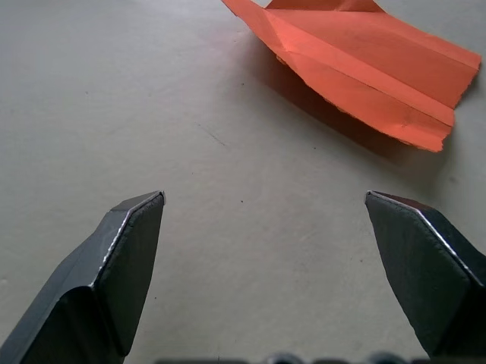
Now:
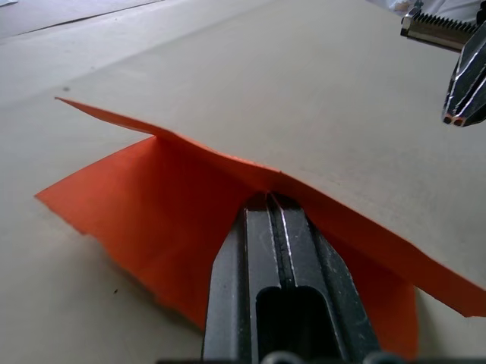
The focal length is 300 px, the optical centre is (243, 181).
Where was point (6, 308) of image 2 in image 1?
[185, 86]
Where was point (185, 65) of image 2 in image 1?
out of view
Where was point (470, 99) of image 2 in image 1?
out of view
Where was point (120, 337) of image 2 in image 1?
[242, 106]
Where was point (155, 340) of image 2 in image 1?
[261, 110]
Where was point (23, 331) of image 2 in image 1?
[194, 96]
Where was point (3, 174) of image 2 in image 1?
[171, 28]
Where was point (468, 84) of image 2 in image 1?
out of view
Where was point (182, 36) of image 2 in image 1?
out of view
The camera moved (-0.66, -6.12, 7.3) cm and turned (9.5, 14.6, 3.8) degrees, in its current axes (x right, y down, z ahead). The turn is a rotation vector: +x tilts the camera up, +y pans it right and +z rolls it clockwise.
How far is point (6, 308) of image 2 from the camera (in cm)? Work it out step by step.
Match in image 1: (185, 86)
Lens distortion: too large to triangulate
Depth ≈ 8.9 cm
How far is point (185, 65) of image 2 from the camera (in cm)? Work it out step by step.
Match in image 1: out of view, so can't triangulate
Depth ≈ 22.4 cm
